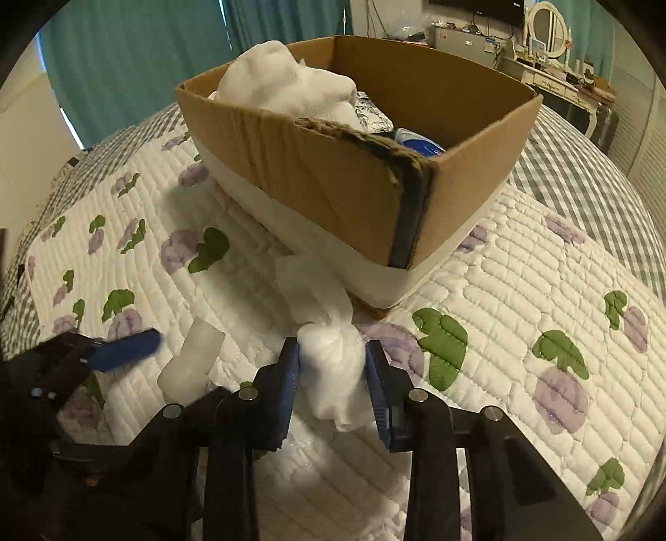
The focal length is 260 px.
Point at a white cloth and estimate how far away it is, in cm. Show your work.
Location: (331, 346)
Endpoints: (299, 347), (360, 335)
Apparent size = sqrt((360 - 299)^2 + (347 - 335)^2) = 62 px
Actual size: about 2.8 cm
Distance = focal length * actual size / apparent size = 260 * 2.8 / 62 = 11.7 cm
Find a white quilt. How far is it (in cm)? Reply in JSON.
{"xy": [530, 322], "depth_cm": 12.3}
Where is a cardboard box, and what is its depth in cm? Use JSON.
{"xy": [382, 211], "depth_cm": 7.2}
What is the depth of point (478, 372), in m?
0.113
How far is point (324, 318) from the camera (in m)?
0.117
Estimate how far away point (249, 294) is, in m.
0.162
